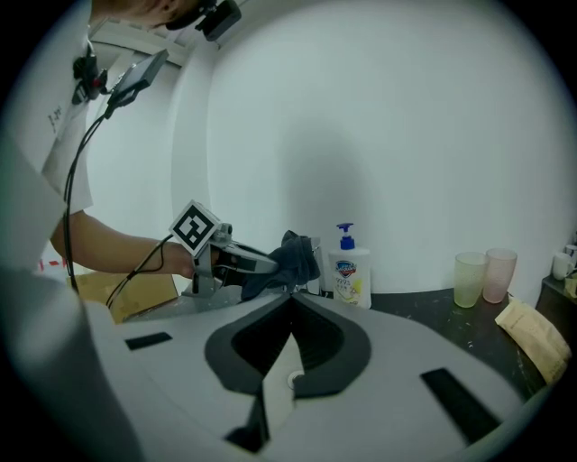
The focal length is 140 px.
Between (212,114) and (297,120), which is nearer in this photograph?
(297,120)

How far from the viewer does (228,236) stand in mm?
239

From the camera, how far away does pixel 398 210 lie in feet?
0.953

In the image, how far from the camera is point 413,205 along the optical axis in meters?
0.270

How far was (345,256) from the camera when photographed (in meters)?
0.271

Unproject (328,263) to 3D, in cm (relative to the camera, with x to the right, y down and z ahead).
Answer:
(11.8, 10.9, 39.6)

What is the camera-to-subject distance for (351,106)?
0.302 metres

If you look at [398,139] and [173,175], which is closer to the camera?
[398,139]

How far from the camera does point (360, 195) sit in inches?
13.20

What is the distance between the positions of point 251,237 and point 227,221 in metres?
0.172

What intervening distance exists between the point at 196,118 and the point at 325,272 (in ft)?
3.448

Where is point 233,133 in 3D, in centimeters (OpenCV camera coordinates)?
(-26.1, -44.1, 53.6)

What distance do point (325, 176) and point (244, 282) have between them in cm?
34.2

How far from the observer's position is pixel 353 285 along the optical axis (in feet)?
0.870

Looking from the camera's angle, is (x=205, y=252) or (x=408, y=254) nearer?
(x=205, y=252)

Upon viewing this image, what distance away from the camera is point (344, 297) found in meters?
0.279

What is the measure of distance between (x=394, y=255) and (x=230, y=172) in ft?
2.269
